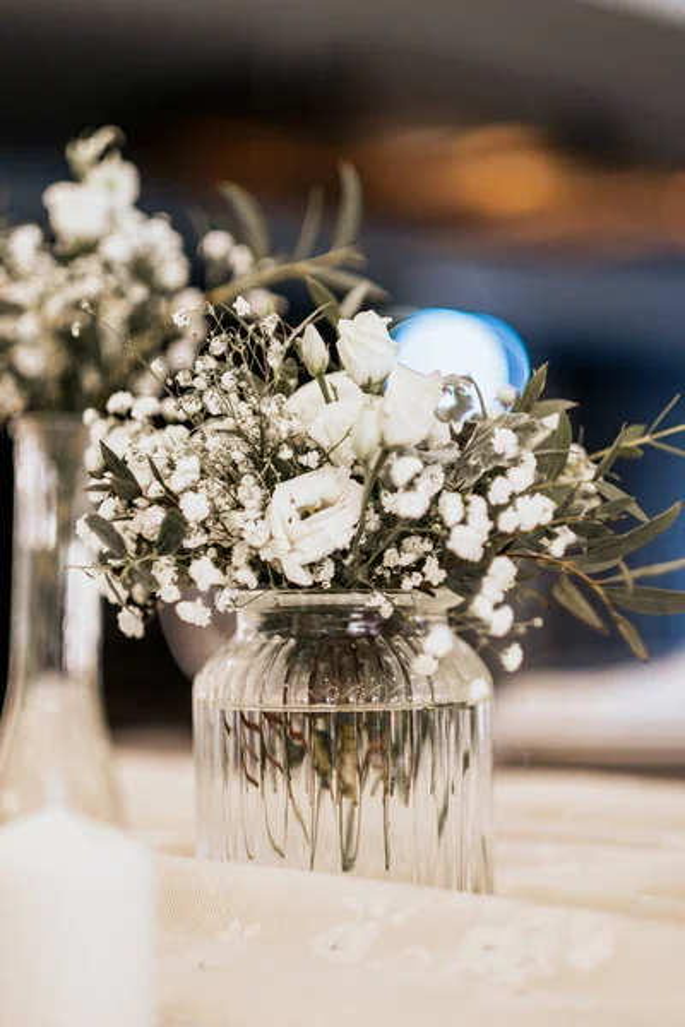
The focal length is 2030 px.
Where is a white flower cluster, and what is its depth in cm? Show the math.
Pixel: (315, 481)
Edges: (89, 451), (572, 533)
Span in the image = sqrt((572 - 89)^2 + (533 - 451)^2) = 490 px
Physical span ≈ 17.6 cm
Distance = focal length * physical span / span in the image = 2030 * 17.6 / 490 = 72.9 cm
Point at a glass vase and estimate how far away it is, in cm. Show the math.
Pixel: (345, 743)
Edges: (211, 658), (488, 836)
Span in the image = sqrt((488 - 211)^2 + (836 - 658)^2) = 329 px
Physical span ≈ 12.2 cm
Distance = focal length * physical span / span in the image = 2030 * 12.2 / 329 = 75.3 cm
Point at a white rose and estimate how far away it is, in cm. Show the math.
Pixel: (319, 521)
Edges: (283, 572), (343, 468)
Span in the image = sqrt((343 - 283)^2 + (572 - 468)^2) = 120 px
Physical span ≈ 4.2 cm
Distance = focal length * physical span / span in the image = 2030 * 4.2 / 120 = 71.0 cm
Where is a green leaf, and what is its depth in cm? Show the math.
Pixel: (348, 207)
Edges: (345, 245), (351, 165)
Span in the image = sqrt((351 - 345)^2 + (245 - 165)^2) = 80 px
Physical span ≈ 4.4 cm
Distance = focal length * physical span / span in the image = 2030 * 4.4 / 80 = 111.7 cm
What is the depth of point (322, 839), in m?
0.747
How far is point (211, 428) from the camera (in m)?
0.745
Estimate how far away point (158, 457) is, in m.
0.747
